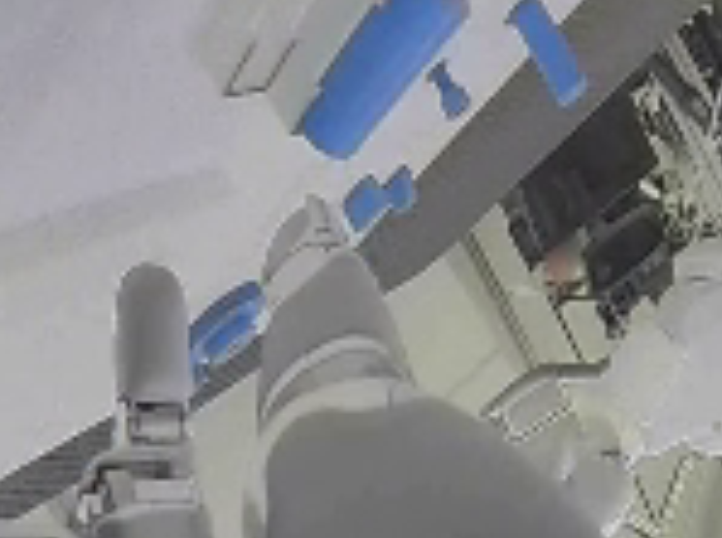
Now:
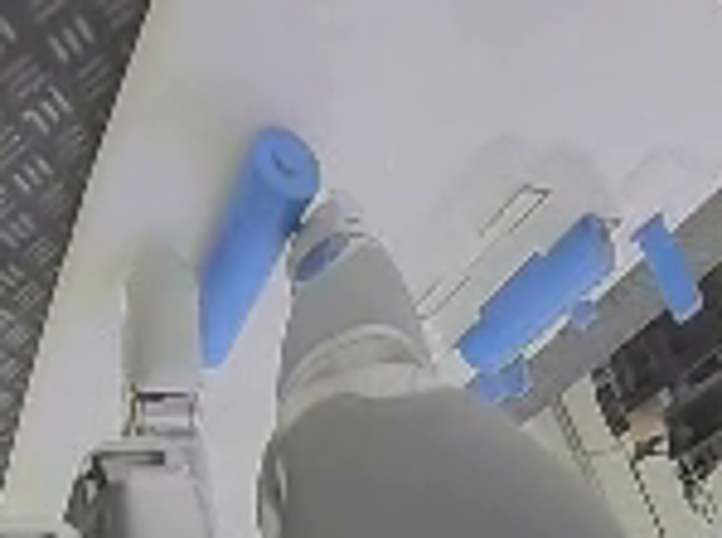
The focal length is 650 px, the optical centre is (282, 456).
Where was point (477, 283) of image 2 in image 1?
[309, 48]
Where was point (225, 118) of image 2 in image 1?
out of view
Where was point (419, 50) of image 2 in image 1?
out of view
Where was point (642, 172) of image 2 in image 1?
out of view
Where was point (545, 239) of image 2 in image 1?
out of view
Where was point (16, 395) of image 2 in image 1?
out of view
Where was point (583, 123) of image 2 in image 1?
out of view
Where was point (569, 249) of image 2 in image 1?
out of view
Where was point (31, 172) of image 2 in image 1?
out of view
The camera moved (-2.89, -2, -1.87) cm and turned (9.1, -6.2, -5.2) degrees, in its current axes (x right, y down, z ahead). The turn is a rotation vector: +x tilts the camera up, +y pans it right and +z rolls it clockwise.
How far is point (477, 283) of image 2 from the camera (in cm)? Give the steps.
Match in image 1: (309, 48)
Lens distortion: too large to triangulate
Depth ≈ 20.6 cm
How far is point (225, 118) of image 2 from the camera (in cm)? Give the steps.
Match in image 1: out of view, so can't triangulate
Depth ≈ 11.3 cm
